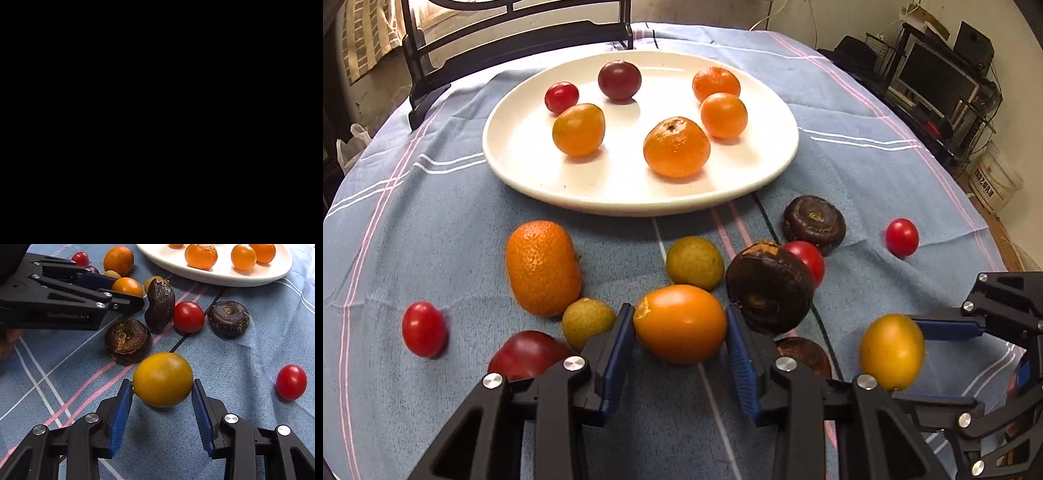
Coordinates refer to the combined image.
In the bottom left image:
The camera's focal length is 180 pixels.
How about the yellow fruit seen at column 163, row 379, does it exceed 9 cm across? nope
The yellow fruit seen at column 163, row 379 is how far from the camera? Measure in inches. roughly 4.2 in
